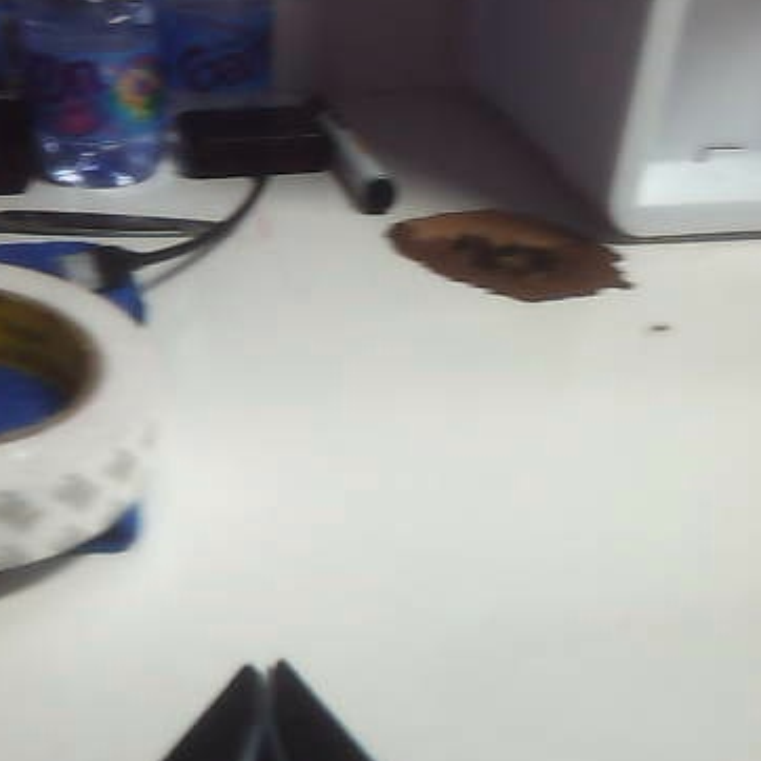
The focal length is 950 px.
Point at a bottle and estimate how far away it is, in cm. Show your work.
Location: (87, 9)
Edge pixels: (25, 74), (157, 58)
Apparent size = sqrt((157 - 25)^2 + (74 - 58)^2) = 133 px
True size: about 6.2 cm
Depth = focal length * true size / apparent size = 950 * 6.2 / 133 = 44.3 cm
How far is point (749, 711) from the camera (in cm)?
22.2
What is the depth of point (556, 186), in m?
0.468
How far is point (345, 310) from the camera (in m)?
0.372
